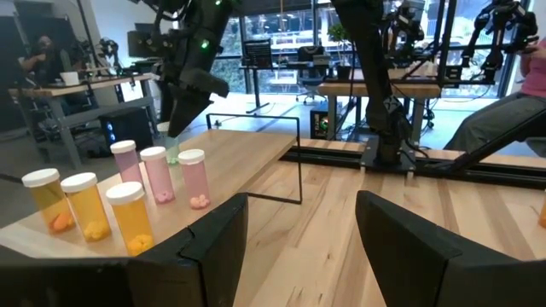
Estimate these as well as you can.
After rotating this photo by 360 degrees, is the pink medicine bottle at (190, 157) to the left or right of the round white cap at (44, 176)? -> right
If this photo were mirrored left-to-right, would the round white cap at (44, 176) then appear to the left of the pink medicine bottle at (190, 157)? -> no
